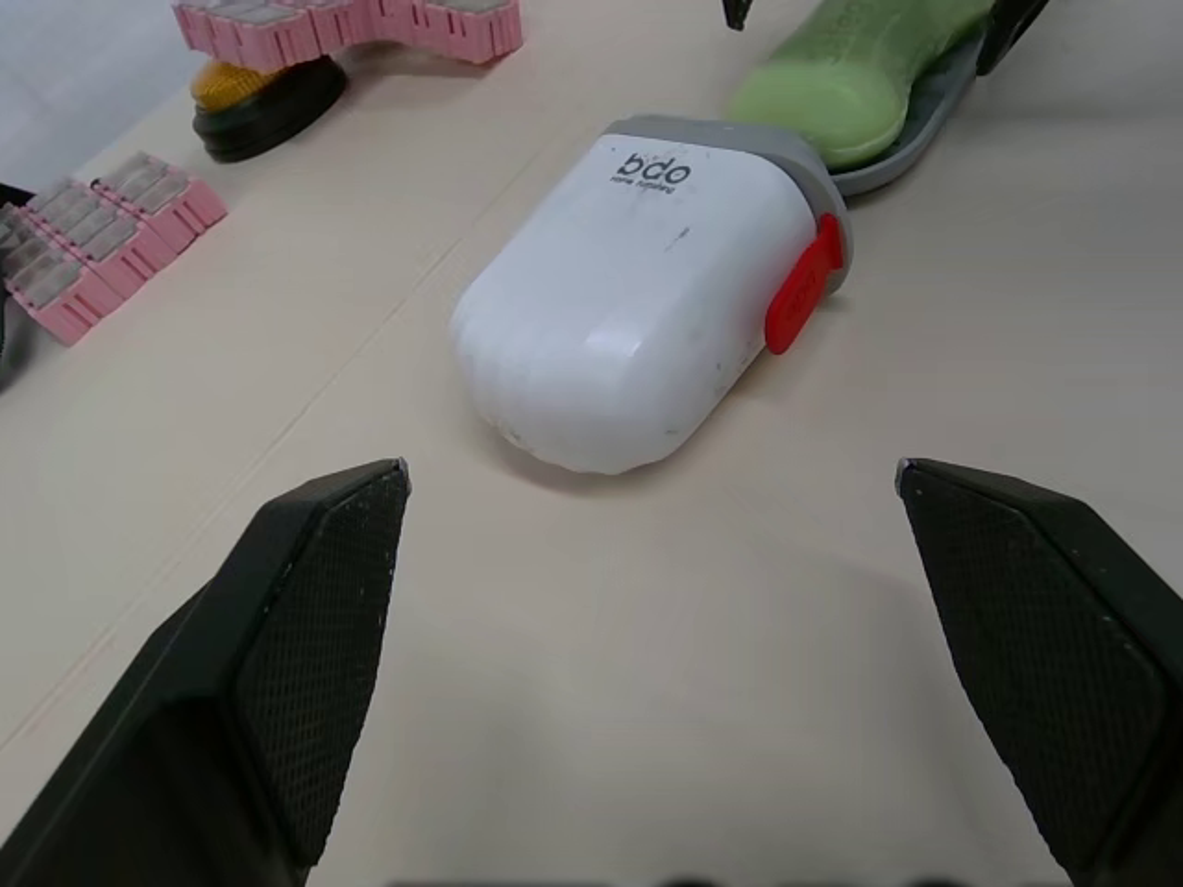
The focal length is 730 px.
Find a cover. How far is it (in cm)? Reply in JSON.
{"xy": [638, 287], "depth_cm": 14.6}
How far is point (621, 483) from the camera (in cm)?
16.3
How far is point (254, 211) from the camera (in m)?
0.317
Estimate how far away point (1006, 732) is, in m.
0.076
